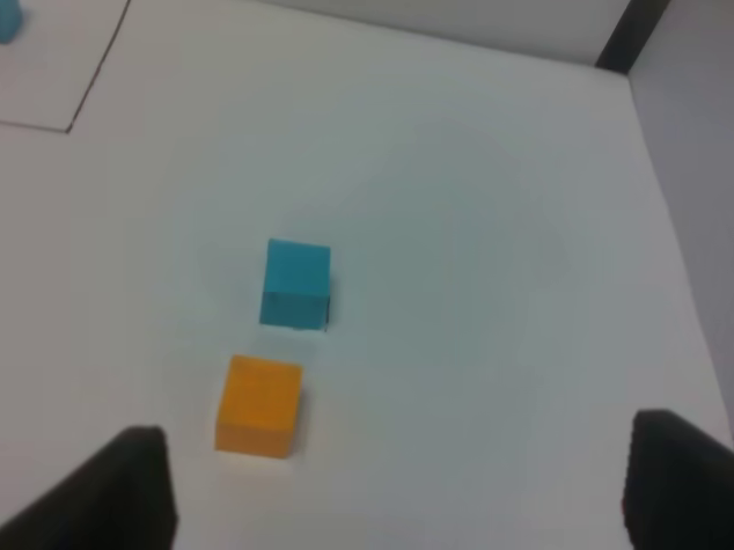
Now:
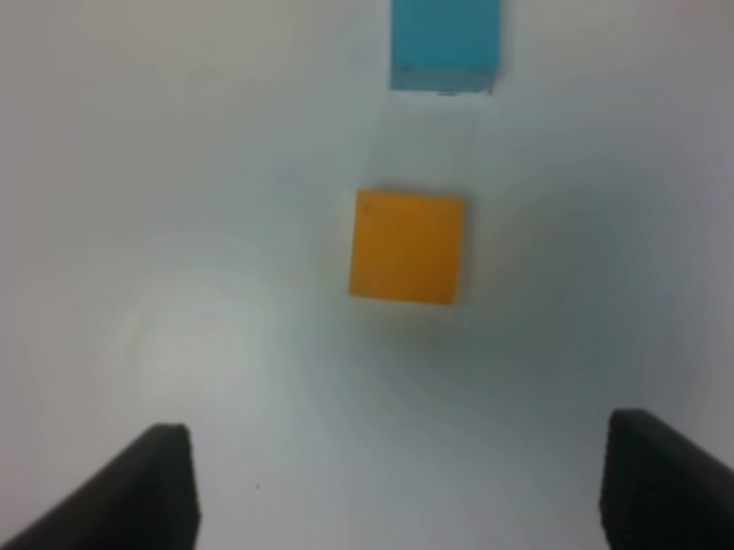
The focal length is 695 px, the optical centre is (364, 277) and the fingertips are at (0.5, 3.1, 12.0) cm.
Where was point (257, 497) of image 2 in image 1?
out of view
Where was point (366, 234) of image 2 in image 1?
[234, 380]
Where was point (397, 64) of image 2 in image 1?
[266, 291]
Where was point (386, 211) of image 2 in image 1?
[250, 368]
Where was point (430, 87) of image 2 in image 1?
[287, 322]
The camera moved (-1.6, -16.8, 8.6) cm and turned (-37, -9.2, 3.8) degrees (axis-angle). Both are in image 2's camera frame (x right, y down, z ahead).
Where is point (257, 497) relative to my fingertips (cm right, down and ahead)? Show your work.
Match in image 1: out of view, so can't triangulate
Estimated depth ≈ 29.5 cm
Right of the camera = (x - centre x) × depth / focal length = (257 - 364) × 29.5 / 695 = -4.5 cm
Down from the camera = (y - centre y) × depth / focal length = (497 - 277) × 29.5 / 695 = 9.3 cm
From the fingertips = (right, down, depth) - fingertips = (-4.5, 9.3, 29.5) - (0.5, 3.1, 12.0) = (-5.0, 6.2, 17.5) cm
Would the fingertips close on that exact spot? no
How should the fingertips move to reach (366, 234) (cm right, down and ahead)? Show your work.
Match in image 1: (234, 380)
Lens distortion: small
With the camera's turn undone = (234, 380) rotated by (37, 9.2, -3.8) degrees = (334, -94)
Parallax in y = -94 - 234 = -328 px
Pixels from centre = -94 - 277 = -371 px
Depth = (focal length × move down - pixels from centre × move ahead) / parallax = (695 × (-16.8) - (-371) × 8.6) / (-328) = (-11676 - (-3190.6)) / (-328) = -8485.4 / (-328) = 25.9 cm
Right of the camera = (x - centre x) × depth / focal length = (366 - 364) × 25.9 / 695 = 0.1 cm
Down from the camera = (y - centre y) × depth / focal length = (234 - 277) × 25.9 / 695 = -1.6 cm
From the fingertips = (right, down, depth) - fingertips = (0.1, -1.6, 25.9) - (0.5, 3.1, 12.0) = (-0.4, -4.7, 13.9) cm
Would the fingertips close on that exact spot? no
